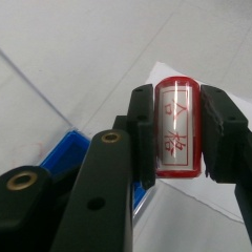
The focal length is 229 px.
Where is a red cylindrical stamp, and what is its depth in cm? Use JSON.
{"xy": [178, 127], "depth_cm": 10.4}
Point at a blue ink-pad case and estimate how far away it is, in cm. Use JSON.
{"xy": [65, 152], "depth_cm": 18.7}
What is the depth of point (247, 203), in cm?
7.7
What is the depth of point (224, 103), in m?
0.096
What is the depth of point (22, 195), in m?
0.056
